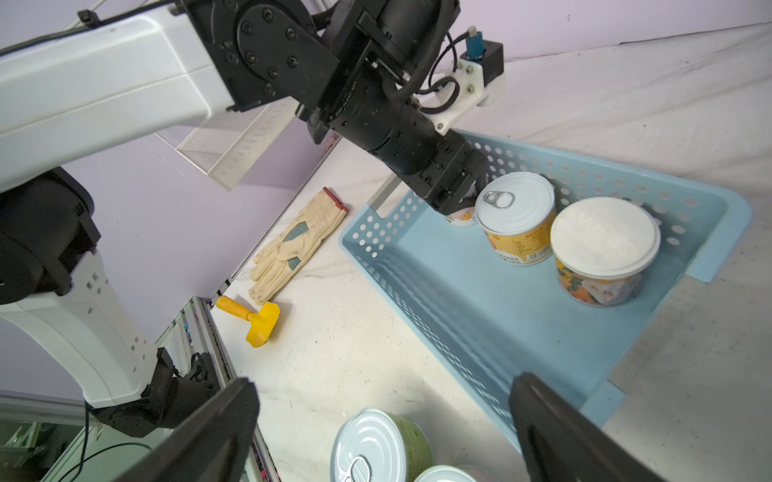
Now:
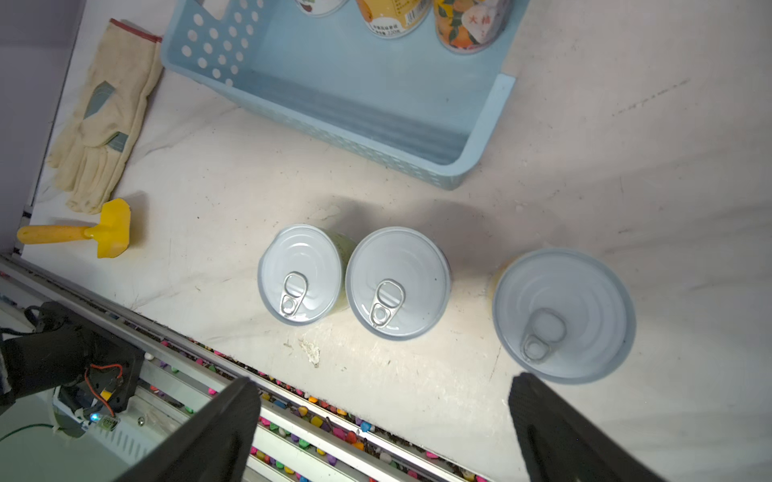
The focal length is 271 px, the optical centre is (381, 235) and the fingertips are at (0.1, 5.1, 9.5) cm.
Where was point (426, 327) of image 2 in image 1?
out of view
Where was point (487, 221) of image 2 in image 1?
out of view
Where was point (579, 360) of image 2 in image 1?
out of view
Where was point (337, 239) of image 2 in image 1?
[411, 441]
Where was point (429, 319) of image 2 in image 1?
out of view
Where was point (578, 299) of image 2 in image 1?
out of view
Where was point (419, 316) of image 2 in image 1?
out of view
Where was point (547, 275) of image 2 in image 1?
out of view
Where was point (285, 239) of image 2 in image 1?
[366, 417]
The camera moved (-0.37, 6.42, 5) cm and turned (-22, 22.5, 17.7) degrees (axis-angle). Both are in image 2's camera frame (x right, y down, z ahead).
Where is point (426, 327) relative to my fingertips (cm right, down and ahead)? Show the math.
In image 1: out of view, so can't triangulate
Depth by eye ~ 18.3 cm
Right of the camera ~ 3.1 cm
Down from the camera ~ 5.8 cm
Offset = (right, down, depth) - fingertips = (3.1, 5.8, 18.3) - (0.1, 5.1, 9.5) = (3.0, 0.7, 8.8) cm
Would the fingertips close on that exact spot? no
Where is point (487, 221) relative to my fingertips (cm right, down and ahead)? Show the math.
In image 1: out of view, so can't triangulate
Depth by eye ~ 23.6 cm
Right of the camera = (x - centre x) * depth / focal length = (487 - 381) * 23.6 / 271 = 9.2 cm
Down from the camera = (y - centre y) * depth / focal length = (221 - 235) * 23.6 / 271 = -1.2 cm
Offset = (right, down, depth) - fingertips = (9.2, -1.2, 23.6) - (0.1, 5.1, 9.5) = (9.1, -6.3, 14.1) cm
Would the fingertips close on that exact spot? no
